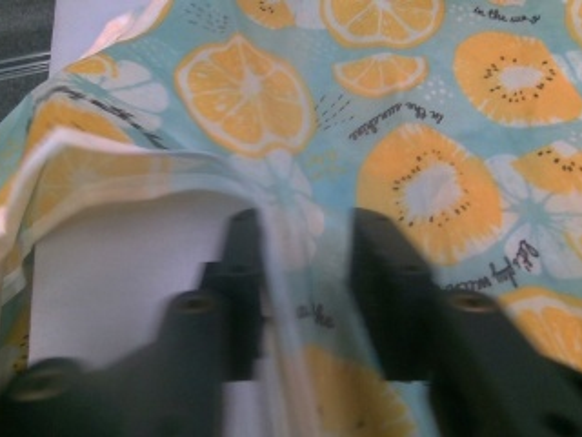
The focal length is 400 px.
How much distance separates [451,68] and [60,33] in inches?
6.62

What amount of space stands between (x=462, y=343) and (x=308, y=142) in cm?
7.9

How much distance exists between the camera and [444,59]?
5.66 inches

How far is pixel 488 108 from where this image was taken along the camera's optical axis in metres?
0.130

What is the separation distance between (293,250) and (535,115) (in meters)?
0.091

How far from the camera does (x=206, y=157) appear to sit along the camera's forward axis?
0.121 m

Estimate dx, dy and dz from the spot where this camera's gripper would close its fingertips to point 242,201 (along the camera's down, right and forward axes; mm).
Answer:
(-12, -18, 4)

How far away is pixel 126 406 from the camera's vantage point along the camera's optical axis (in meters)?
0.050

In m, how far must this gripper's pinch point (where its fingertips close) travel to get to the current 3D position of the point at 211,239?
0.027

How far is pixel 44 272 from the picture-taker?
0.112 m

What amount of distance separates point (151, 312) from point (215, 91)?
0.080m

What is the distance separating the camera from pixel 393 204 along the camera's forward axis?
0.106 m

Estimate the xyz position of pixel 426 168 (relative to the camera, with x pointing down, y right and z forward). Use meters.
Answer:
(-0.014, 0.038, 0.112)

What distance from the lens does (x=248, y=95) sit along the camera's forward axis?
5.46 inches

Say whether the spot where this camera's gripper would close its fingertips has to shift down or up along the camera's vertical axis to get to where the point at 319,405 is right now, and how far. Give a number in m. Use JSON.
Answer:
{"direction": "down", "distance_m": 0.035}

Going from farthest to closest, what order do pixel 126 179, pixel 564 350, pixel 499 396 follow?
pixel 126 179 > pixel 564 350 > pixel 499 396

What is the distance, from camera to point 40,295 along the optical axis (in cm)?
10.8

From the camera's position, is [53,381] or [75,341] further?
[75,341]

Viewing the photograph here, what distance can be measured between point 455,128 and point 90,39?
0.522ft

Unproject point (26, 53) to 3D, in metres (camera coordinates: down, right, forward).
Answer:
(-0.448, -0.720, 1.033)

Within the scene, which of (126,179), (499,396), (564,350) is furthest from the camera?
(126,179)

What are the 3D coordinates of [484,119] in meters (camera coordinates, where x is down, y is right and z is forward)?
(-0.031, 0.061, 0.127)

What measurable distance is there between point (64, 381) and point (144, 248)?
0.210ft

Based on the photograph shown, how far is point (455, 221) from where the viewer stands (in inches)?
3.95

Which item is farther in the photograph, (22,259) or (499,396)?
(22,259)

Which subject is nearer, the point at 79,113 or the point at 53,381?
the point at 53,381

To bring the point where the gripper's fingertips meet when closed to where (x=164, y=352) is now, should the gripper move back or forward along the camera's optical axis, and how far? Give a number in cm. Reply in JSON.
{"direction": "back", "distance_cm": 5.5}
